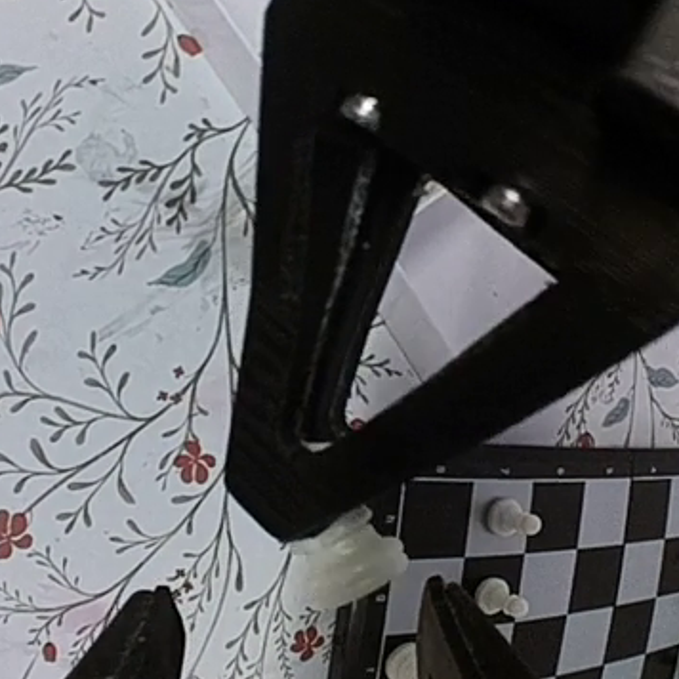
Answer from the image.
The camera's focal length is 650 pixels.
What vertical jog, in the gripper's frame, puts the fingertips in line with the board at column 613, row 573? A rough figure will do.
Down 0.15 m
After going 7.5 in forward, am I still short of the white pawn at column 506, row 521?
No
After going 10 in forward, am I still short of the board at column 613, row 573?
No
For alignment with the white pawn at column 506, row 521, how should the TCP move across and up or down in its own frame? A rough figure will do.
Right 0.09 m / down 0.10 m
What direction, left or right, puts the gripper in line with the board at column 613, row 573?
Right
